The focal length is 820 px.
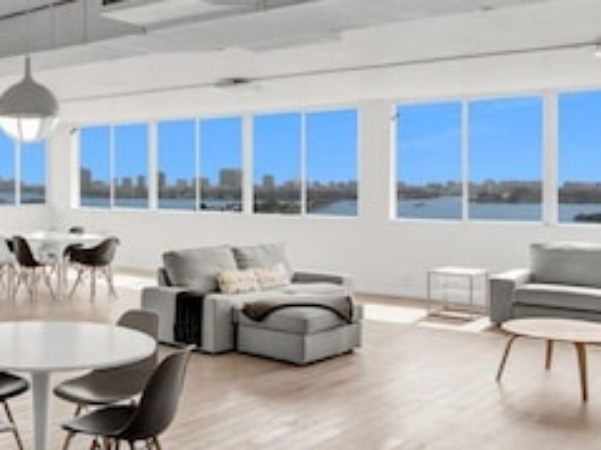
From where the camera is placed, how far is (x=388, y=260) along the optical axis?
1069 centimetres

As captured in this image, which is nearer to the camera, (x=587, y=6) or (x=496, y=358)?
(x=587, y=6)

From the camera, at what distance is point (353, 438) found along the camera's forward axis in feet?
16.0

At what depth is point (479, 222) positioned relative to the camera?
33.4 ft

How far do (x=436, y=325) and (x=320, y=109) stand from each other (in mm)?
3896

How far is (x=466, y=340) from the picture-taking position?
25.9ft

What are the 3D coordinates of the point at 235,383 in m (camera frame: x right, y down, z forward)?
(-0.49, 1.13, 6.00)

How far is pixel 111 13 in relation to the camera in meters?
3.69

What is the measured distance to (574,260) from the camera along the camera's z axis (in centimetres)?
859

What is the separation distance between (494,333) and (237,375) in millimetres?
3013

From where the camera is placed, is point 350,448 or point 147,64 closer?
point 350,448

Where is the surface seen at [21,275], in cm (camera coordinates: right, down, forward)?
(-385, 72, 1096)

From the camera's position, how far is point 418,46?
664 cm

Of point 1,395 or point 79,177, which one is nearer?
point 1,395

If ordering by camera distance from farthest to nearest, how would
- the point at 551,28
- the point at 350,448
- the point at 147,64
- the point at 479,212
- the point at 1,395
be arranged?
the point at 479,212 > the point at 147,64 > the point at 551,28 > the point at 350,448 > the point at 1,395

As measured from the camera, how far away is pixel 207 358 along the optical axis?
6762 millimetres

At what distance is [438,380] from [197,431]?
2.18 m

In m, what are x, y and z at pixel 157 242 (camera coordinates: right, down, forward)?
(-2.21, 0.28, 12.52)

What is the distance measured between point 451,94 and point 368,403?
5.28m

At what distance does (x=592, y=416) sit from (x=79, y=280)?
6.94 metres

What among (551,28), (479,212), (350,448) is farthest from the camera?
(479,212)

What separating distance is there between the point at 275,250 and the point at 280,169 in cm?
355

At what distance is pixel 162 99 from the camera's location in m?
10.1
